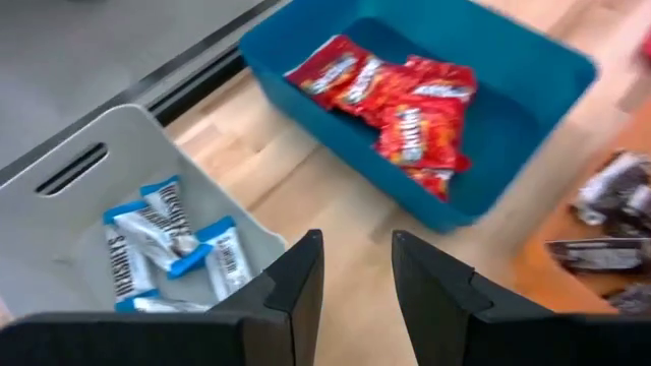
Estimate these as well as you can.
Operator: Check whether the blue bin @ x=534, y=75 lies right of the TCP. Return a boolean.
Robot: true
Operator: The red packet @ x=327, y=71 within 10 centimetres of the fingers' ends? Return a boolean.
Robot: false
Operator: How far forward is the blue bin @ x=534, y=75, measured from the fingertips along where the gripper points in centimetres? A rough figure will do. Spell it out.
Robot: twenty-two centimetres
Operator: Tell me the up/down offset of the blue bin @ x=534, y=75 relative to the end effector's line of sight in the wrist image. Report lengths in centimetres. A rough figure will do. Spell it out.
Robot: up five centimetres
